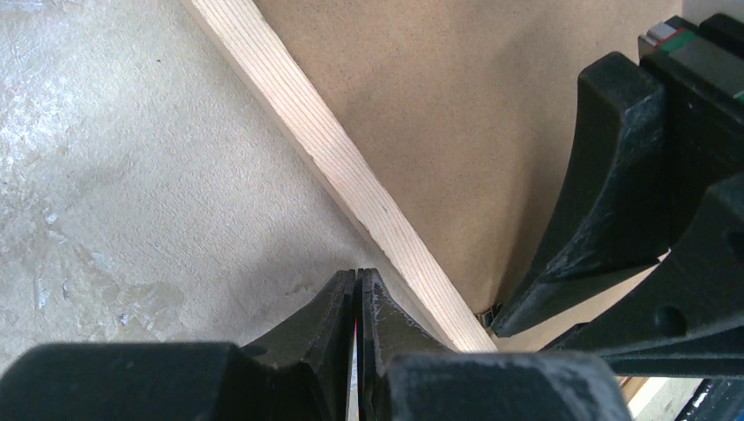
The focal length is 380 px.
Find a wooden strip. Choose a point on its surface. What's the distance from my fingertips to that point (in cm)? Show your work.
Where the fingertips would meet: pixel (357, 278), depth ~ 14.8 cm
Wooden strip: pixel (236, 28), depth ~ 10.8 cm
Forward = object depth - fingertip depth = 10.8 - 14.8 = -4.0 cm
Right of the fingertips ~ -3.3 cm
Down from the fingertips ~ -7.8 cm
Distance = sqrt(forward**2 + right**2 + down**2) = sqrt((-4.0)**2 + (-3.3)**2 + (-7.8)**2) = 9.4 cm
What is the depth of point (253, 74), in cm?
11.1
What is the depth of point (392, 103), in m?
0.139
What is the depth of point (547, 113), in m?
0.167
